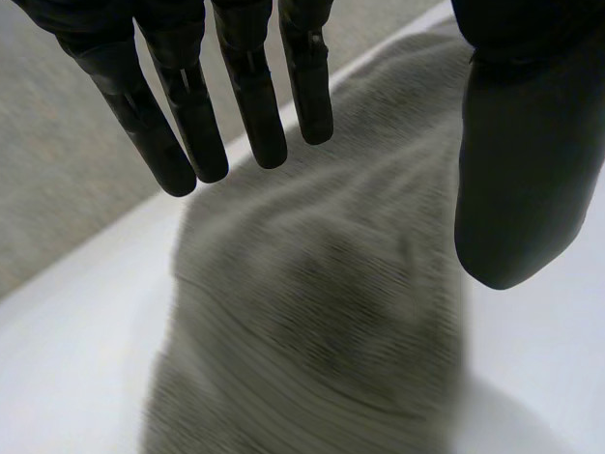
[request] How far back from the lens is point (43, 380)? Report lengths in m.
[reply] approx. 0.321 m
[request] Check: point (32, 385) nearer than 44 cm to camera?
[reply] yes
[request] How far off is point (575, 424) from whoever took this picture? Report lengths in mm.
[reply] approx. 137 mm
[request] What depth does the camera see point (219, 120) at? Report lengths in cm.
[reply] approx. 68.7 cm
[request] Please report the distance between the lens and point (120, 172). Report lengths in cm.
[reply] approx. 62.7 cm
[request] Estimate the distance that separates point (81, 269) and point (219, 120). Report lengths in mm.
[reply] approx. 342 mm
